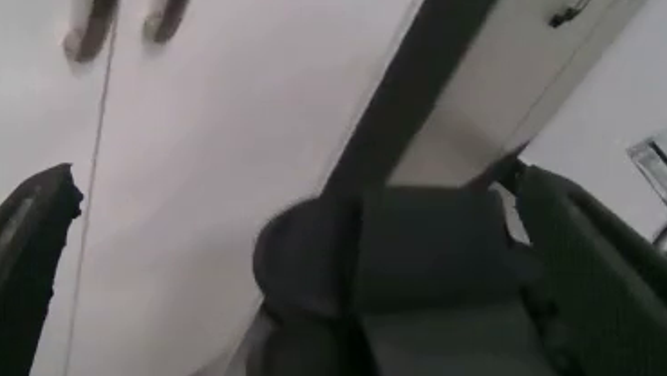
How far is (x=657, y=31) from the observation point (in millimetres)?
1080

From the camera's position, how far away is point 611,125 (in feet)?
3.815

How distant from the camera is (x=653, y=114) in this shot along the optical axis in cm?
111.8

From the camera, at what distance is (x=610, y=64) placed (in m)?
1.142
